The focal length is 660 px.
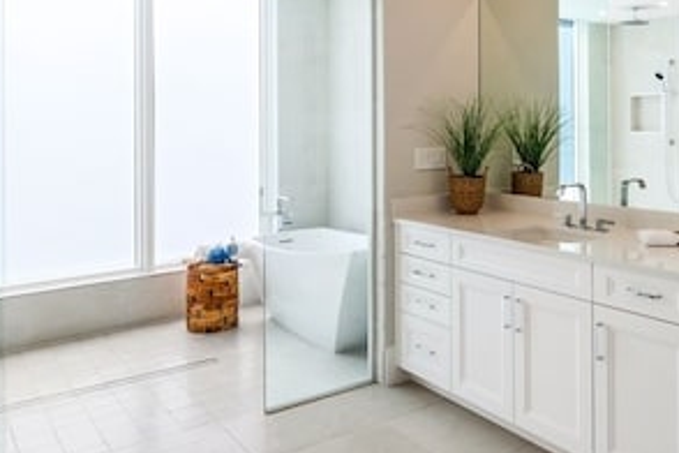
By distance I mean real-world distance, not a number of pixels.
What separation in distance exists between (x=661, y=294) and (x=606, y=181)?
4.01 feet

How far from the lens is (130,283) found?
504 cm

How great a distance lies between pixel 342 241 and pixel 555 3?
177 centimetres

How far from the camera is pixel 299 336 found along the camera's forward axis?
3793mm

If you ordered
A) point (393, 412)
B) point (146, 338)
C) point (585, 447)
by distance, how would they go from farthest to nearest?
point (146, 338) > point (393, 412) > point (585, 447)

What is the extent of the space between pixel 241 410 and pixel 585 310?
1875mm

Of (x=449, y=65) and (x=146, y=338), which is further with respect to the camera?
(x=146, y=338)

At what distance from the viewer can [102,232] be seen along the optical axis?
5034 millimetres

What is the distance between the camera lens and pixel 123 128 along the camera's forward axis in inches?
198

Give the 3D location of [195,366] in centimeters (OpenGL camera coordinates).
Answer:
(-79, -79, -423)

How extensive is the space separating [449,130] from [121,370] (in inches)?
91.9

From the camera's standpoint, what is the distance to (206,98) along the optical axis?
5.22m

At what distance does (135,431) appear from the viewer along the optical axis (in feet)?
11.2

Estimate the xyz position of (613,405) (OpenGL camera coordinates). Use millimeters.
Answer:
(1010, -654, -2354)

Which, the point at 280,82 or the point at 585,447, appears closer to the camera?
the point at 585,447

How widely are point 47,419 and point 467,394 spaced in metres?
2.03

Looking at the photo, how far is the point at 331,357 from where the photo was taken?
12.5 feet

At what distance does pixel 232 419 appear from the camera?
345 cm

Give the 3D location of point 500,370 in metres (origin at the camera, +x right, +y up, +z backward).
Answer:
(0.72, -0.63, -2.89)

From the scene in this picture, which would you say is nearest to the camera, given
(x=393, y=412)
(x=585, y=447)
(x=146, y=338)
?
(x=585, y=447)

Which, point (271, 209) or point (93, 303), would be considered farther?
point (93, 303)

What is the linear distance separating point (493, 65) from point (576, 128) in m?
0.68

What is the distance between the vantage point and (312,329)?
385cm
